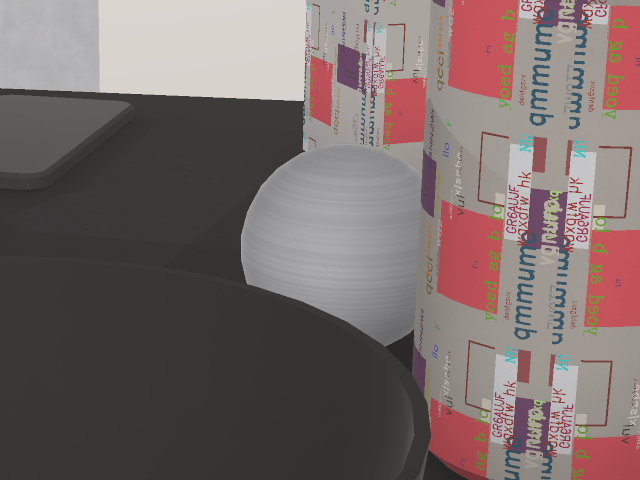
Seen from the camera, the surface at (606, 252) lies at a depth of 36.4 centimeters.
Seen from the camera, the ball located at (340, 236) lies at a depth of 44.9 centimeters.
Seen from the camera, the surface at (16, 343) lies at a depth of 36.2 centimeters.
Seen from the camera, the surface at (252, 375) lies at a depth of 34.4 centimeters.
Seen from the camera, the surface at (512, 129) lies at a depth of 36.2 centimeters.
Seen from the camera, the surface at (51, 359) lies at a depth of 36.2 centimeters.
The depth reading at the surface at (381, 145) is 68.0 centimeters.
